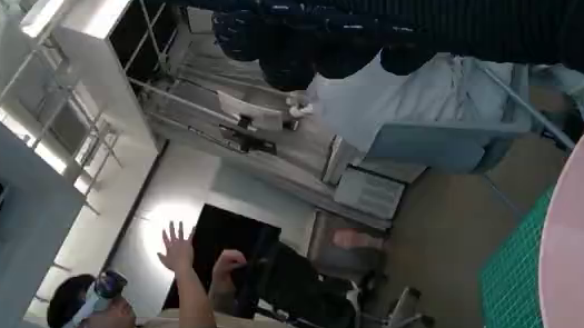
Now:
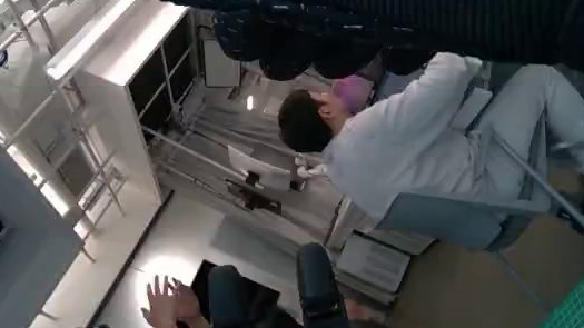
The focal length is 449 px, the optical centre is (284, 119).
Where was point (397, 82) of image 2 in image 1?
hidden
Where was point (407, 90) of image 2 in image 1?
hidden
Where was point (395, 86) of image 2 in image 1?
hidden
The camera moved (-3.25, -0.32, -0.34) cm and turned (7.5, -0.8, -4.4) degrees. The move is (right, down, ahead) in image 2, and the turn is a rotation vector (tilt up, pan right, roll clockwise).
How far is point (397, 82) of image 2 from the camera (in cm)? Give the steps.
Match in image 1: hidden, so can't triangulate
Depth by eye ≈ 164.9 cm
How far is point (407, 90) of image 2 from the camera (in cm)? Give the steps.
Match in image 1: hidden, so can't triangulate
Depth by eye ≈ 128.1 cm
